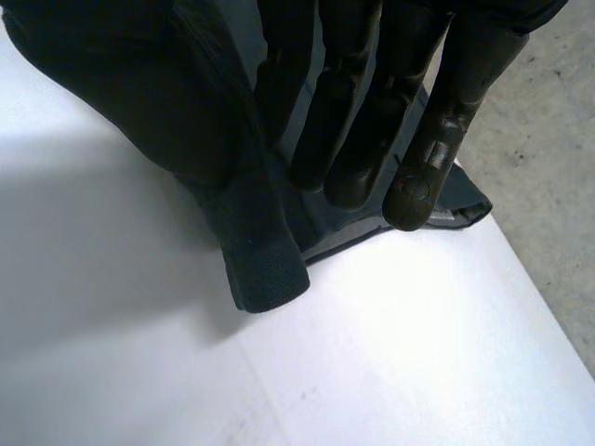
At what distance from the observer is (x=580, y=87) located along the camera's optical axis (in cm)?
48.7

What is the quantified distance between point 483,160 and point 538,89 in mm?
118

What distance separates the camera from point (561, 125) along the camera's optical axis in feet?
1.660

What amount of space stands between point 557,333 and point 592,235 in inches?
5.76

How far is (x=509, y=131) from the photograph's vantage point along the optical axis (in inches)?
21.39

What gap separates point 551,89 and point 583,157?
0.103 metres

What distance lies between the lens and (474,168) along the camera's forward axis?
57.8cm

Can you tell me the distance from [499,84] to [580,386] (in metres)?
0.434

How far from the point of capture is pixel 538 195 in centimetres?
53.6

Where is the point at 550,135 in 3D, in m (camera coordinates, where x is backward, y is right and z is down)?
(-0.514, 0.364, -0.120)

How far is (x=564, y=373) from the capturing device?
464mm

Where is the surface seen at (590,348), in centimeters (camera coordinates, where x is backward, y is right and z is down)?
(-53.1, 43.4, 18.9)

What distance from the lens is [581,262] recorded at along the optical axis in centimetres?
52.0

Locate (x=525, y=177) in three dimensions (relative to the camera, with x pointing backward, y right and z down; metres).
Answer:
(-0.541, 0.345, -0.064)

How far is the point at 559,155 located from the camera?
0.512 meters

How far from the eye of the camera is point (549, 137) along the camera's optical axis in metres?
0.515

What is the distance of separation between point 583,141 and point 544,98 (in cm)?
7.9
